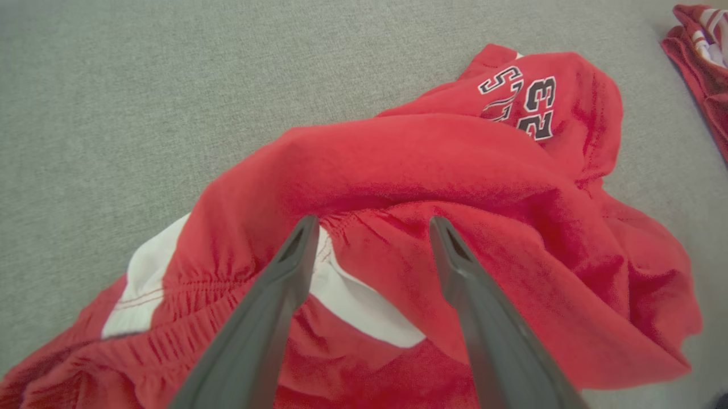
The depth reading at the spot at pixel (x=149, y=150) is 152 millimetres.
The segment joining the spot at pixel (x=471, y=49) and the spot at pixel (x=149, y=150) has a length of 231 millimetres.
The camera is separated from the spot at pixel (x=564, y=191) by 114 millimetres.
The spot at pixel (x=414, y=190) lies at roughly 112 millimetres from the camera.
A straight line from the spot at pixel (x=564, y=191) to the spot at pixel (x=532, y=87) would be 64 millimetres long.
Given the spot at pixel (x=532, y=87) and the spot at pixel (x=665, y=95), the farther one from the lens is the spot at pixel (x=665, y=95).
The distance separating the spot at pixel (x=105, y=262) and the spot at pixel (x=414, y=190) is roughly 152 millimetres.
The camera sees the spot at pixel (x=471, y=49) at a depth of 215 millimetres.
